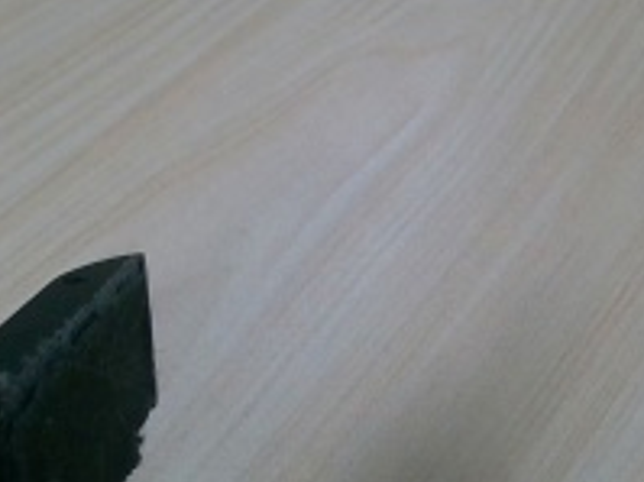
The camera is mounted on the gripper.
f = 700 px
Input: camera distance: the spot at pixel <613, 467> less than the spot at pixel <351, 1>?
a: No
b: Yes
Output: b
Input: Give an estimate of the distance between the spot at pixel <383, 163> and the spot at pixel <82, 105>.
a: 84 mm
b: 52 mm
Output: a
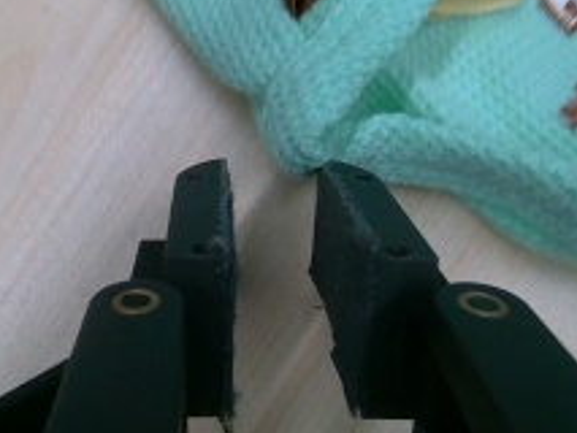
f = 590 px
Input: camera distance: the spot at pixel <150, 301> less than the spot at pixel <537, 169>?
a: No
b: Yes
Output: b
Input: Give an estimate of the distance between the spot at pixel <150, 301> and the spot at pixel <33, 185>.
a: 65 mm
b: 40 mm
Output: a
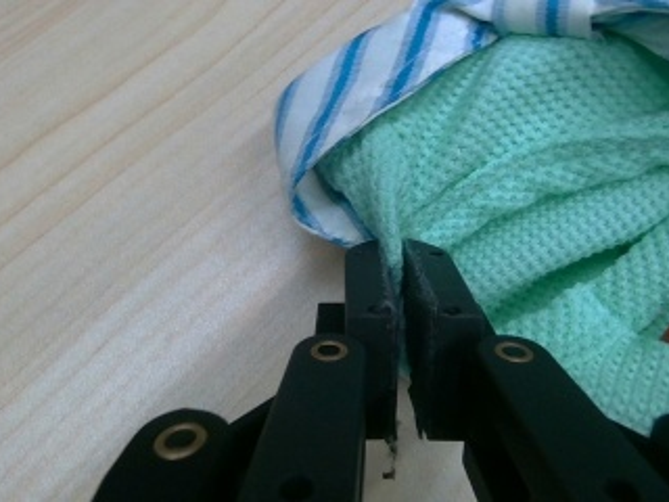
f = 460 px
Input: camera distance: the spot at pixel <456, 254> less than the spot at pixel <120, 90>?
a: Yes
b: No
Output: a
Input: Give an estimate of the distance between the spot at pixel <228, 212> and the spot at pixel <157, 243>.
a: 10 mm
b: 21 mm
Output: b
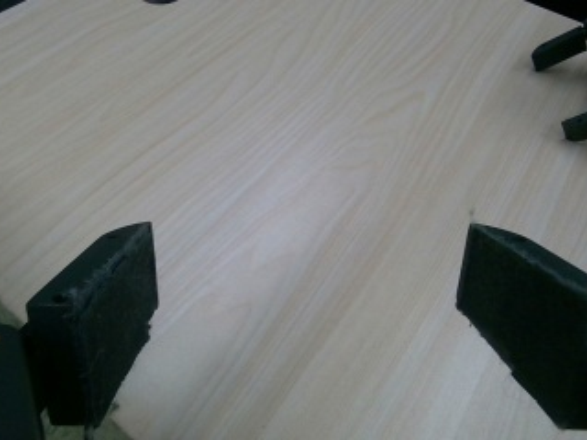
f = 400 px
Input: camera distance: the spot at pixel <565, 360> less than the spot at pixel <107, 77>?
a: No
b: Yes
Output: b
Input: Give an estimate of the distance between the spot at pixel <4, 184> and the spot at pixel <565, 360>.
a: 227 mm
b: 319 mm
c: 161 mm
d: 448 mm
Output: b
